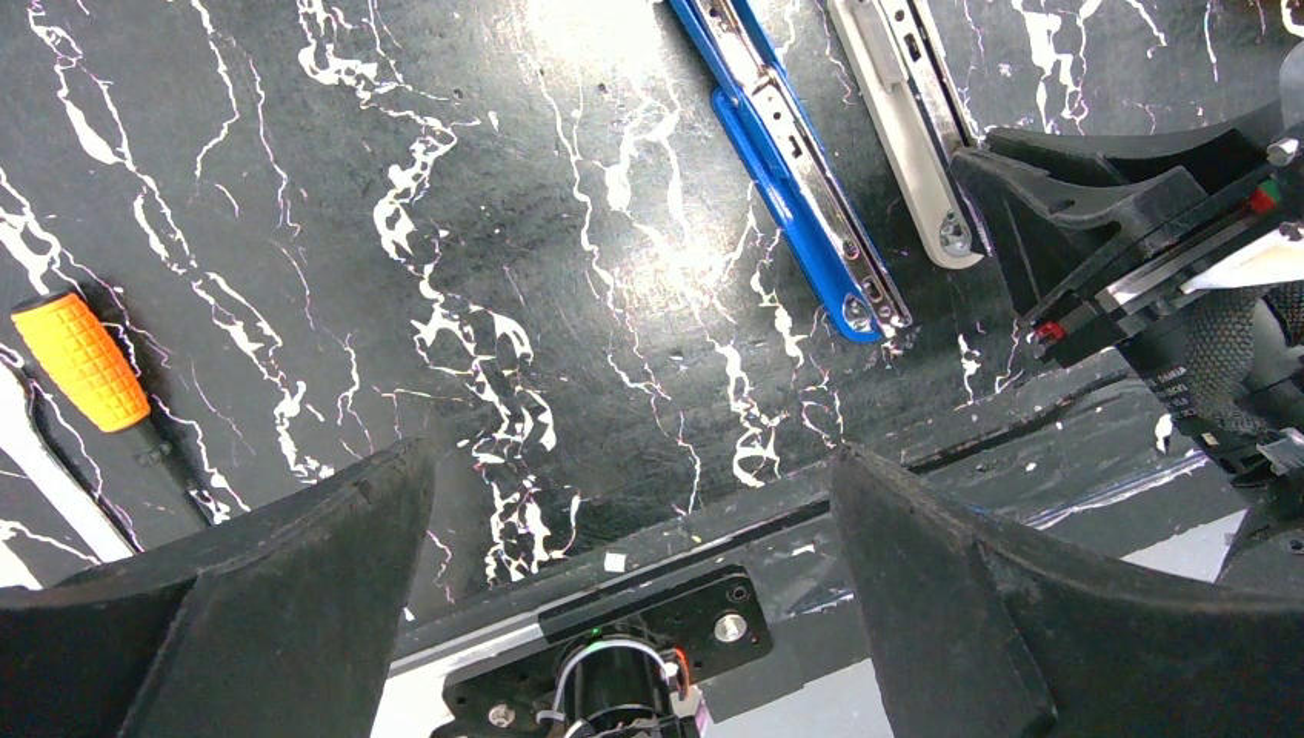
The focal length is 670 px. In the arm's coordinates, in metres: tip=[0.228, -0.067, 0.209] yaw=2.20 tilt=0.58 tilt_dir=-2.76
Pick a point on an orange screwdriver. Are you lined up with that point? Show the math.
Orange screwdriver: pixel (74, 349)
Where the gripper would land: (572, 290)
Offset right in the image ≈ -0.217 m
Offset up in the image ≈ -0.016 m
Image right, in the arm's axes = (cos(yaw), sin(yaw)) = (cos(2.20), sin(2.20)) = (-0.589, 0.808)
Image up, in the arm's axes = (-sin(yaw), cos(yaw)) = (-0.808, -0.589)
Move = offset right * image right + offset up * image up = -0.217 * (-0.589, 0.808) + (-0.016) * (-0.808, -0.589) = (0.141, -0.166) m
Target = tip + move = (0.228, -0.067) + (0.141, -0.166) = (0.369, -0.233) m
Length of the move = sqrt(0.141^2 + (-0.166)^2) = 0.218 m
Lined up (within 0.02 m)? 0.218 >= 0.02, so no
